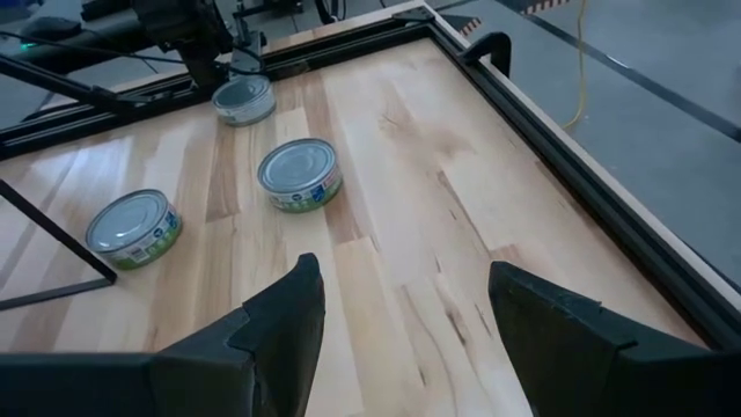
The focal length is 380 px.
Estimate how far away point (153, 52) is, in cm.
79.9
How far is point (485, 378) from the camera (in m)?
0.254
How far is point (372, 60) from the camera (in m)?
0.602
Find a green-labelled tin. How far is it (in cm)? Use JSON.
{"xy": [134, 229], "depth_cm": 37.5}
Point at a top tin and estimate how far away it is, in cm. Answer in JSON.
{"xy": [294, 168], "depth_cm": 39.6}
